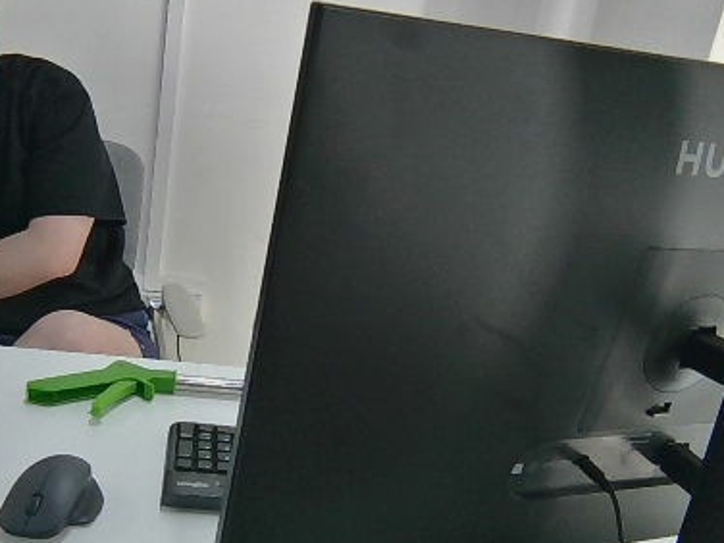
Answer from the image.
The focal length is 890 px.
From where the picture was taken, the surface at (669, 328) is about 0.530 m away.
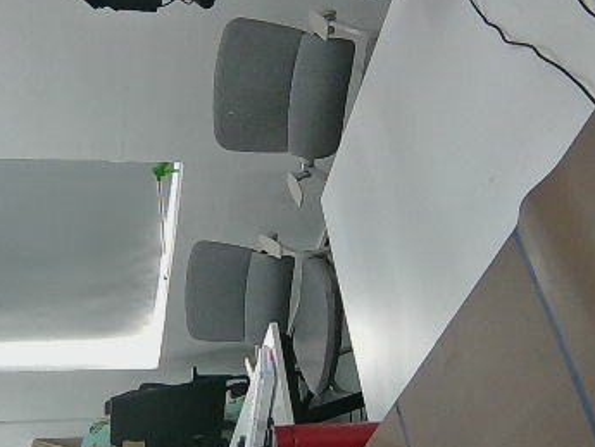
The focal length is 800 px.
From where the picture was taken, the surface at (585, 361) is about 0.722 m away.
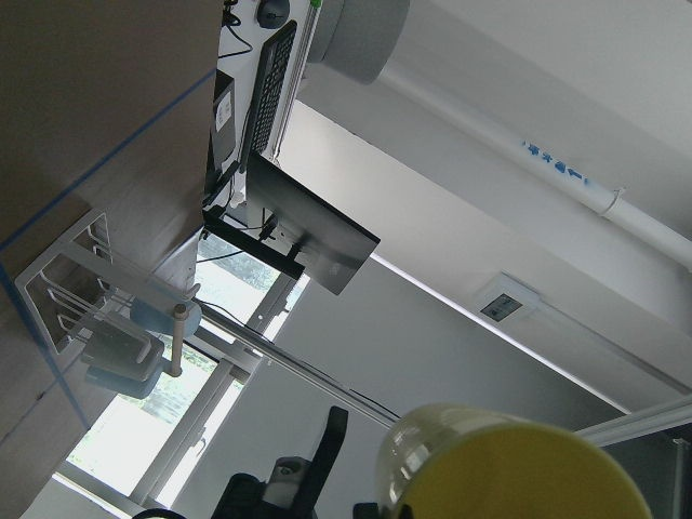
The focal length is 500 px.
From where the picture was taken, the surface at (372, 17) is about 1.949 m away.
